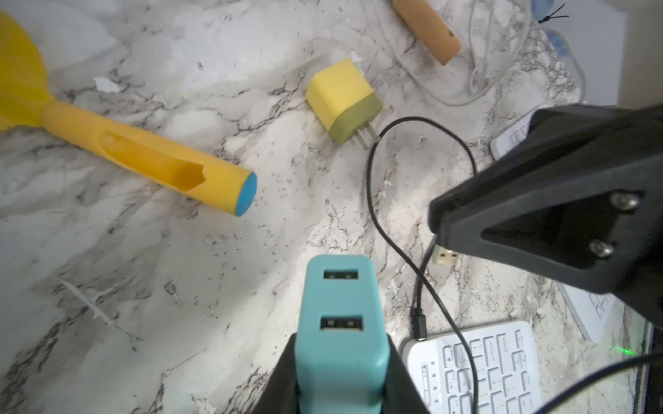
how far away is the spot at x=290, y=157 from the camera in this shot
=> 172 mm.
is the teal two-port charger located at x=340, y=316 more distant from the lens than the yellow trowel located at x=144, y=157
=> No.
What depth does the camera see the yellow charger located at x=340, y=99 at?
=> 166 mm.
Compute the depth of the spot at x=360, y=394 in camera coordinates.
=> 64 mm.
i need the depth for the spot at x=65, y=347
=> 113 mm.
